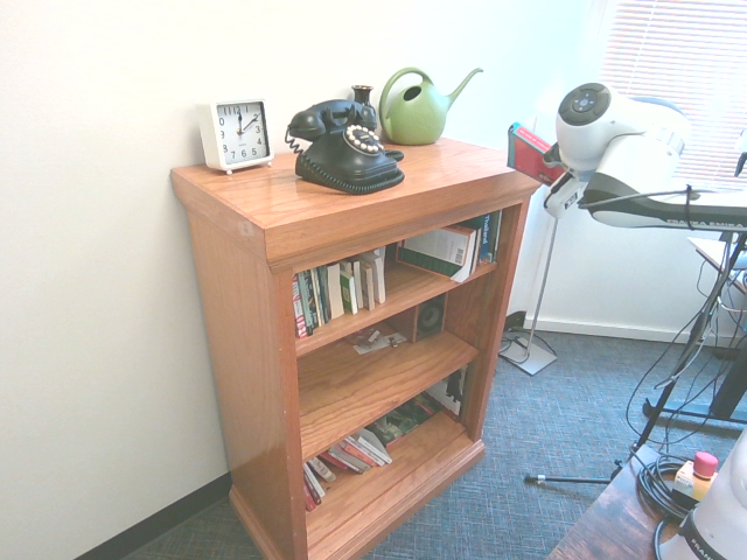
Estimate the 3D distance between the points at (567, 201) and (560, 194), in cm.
3.2
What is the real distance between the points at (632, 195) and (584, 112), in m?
0.132
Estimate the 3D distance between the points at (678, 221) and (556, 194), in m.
0.238
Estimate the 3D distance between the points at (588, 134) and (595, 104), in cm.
4.1
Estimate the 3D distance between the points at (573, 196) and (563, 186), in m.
0.042
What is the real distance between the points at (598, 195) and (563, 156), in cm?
14.7
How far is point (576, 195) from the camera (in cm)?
84.6
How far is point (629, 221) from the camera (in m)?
0.654
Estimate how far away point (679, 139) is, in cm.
63.8
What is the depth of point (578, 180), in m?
0.811
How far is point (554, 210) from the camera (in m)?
0.852
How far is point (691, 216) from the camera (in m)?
0.590
